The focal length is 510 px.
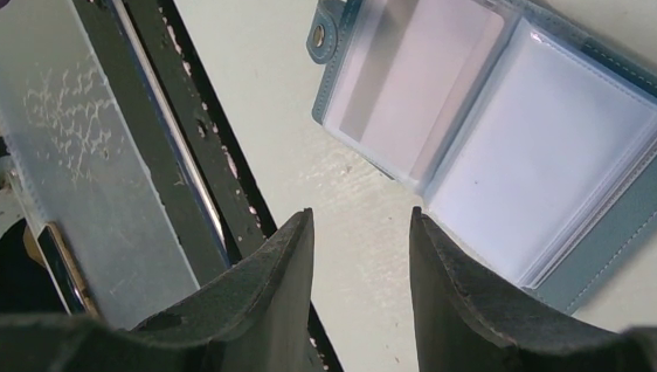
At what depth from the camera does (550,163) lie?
0.610ft

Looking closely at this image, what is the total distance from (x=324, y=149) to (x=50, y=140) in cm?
45.0

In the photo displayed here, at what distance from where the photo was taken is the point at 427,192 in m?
0.24

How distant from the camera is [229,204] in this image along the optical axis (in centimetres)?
37.9

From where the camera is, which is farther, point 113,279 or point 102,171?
point 113,279

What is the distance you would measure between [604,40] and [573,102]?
0.082 ft

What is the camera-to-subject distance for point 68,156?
57.9 cm

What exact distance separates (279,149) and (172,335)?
257 mm

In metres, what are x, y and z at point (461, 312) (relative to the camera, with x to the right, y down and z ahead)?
(0.020, 0.019, 0.077)

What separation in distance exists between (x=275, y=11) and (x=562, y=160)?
0.594 feet

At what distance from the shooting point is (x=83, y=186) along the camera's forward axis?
57.3 cm

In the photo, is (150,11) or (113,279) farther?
(113,279)

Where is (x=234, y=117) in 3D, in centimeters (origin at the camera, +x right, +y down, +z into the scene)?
(-6.3, -4.7, 34.4)

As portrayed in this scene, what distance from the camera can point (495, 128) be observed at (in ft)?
0.65

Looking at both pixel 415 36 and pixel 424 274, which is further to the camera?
pixel 415 36

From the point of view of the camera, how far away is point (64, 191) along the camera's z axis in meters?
0.62

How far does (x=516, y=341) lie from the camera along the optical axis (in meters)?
0.06
